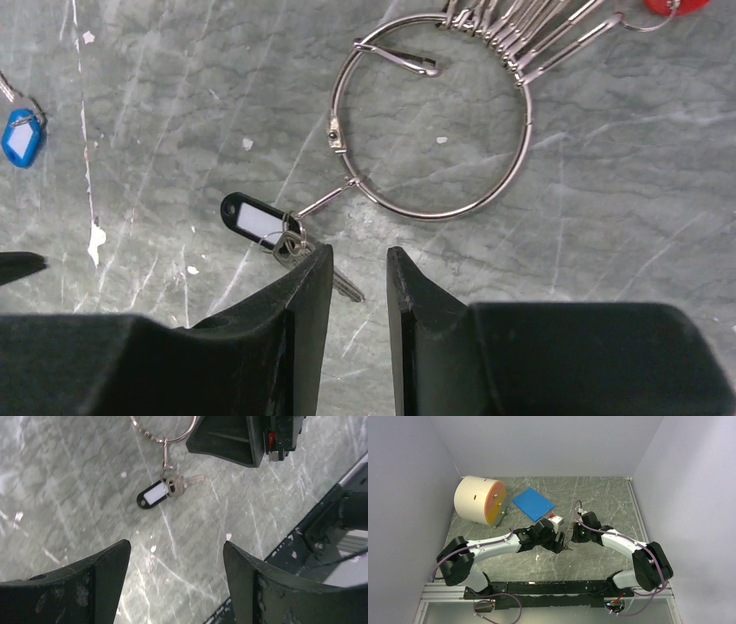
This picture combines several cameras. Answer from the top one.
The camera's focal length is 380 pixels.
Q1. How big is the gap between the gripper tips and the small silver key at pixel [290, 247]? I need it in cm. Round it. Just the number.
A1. 6

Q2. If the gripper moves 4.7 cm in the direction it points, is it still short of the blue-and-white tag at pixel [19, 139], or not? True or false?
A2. True.

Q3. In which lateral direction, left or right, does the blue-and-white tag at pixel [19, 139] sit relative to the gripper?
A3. left

